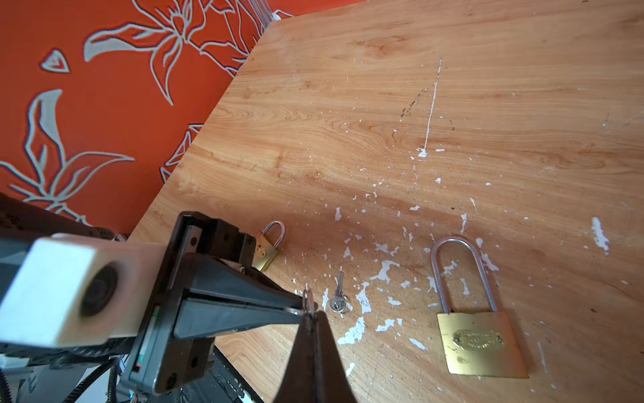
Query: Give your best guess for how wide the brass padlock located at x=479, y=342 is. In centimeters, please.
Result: 5.4
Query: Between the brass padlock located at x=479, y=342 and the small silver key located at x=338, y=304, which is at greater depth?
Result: small silver key
